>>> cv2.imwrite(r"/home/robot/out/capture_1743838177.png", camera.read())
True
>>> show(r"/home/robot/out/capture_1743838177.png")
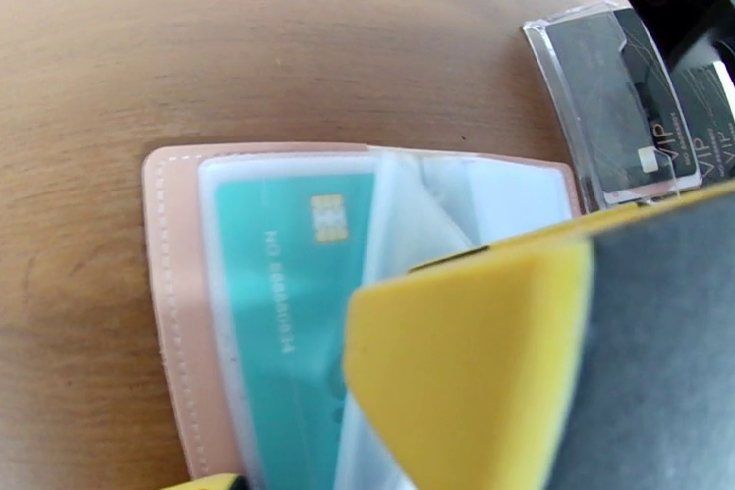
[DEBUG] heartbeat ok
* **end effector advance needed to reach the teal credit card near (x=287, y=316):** 2.5 cm.
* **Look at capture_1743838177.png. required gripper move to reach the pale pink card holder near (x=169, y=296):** 4.2 cm left, 4.2 cm up and 1.7 cm forward.
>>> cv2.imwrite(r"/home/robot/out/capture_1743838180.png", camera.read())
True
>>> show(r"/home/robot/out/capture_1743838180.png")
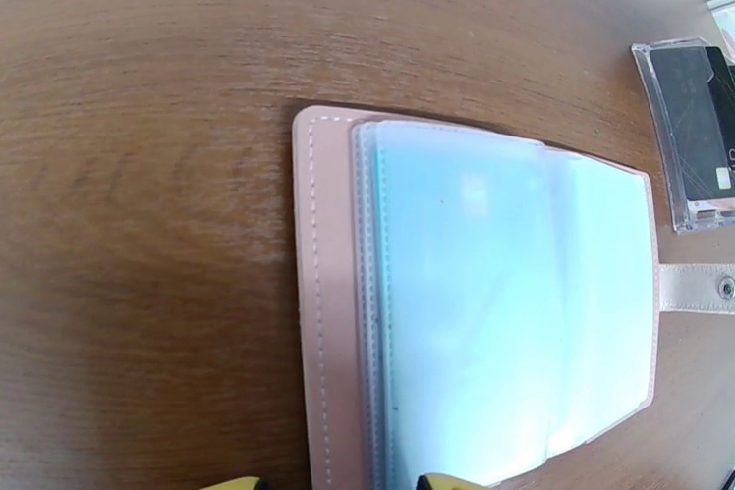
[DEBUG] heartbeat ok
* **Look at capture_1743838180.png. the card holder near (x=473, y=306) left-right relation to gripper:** Right.
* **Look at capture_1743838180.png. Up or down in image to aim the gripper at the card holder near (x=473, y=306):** Up.
